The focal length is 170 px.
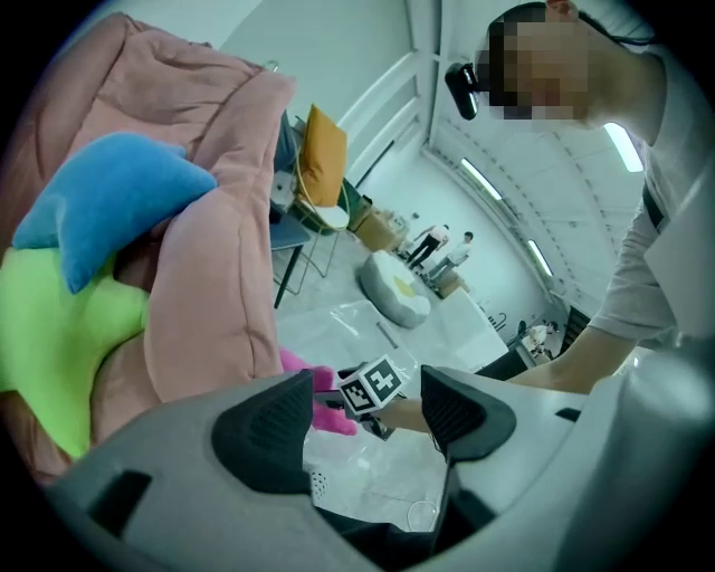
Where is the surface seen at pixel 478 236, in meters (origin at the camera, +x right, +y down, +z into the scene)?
(3.081, -1.377, 3.919)

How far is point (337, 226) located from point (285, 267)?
1.530 feet

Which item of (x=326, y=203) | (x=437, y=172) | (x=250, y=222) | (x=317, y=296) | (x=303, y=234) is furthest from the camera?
(x=437, y=172)

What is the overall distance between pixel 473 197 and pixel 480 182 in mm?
425

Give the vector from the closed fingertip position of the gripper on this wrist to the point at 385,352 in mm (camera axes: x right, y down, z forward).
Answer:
(107, 277, 715)

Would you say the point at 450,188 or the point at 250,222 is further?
the point at 450,188

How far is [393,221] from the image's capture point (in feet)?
9.24

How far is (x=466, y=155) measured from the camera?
2701 millimetres

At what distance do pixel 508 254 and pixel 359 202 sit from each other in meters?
4.61

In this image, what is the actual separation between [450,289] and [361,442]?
12.235 feet

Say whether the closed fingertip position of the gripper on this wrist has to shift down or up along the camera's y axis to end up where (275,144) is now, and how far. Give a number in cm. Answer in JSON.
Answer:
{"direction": "up", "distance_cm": 33.8}

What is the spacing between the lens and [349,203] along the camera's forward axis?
1.53 metres

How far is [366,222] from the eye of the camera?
259.0 cm

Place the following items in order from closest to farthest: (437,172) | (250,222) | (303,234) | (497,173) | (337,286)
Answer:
(250,222) → (303,234) → (337,286) → (497,173) → (437,172)

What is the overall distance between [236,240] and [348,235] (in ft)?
8.01

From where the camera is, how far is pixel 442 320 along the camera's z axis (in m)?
2.63

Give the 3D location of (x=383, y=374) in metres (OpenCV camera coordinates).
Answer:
(0.032, 0.139, 0.250)

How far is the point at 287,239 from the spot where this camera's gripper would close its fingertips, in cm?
56.8

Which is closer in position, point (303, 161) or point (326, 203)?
point (303, 161)

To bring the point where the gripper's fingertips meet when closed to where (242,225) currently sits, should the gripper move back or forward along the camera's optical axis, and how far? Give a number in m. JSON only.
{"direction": "forward", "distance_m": 0.063}

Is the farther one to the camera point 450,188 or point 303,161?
point 450,188

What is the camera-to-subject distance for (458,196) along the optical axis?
3788 mm

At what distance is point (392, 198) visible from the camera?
4.22m

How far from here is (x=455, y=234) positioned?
408.3cm

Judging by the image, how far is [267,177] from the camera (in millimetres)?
240

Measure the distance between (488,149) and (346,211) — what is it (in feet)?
11.06

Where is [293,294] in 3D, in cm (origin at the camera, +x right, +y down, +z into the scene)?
(-42.3, 4.1, 97.8)
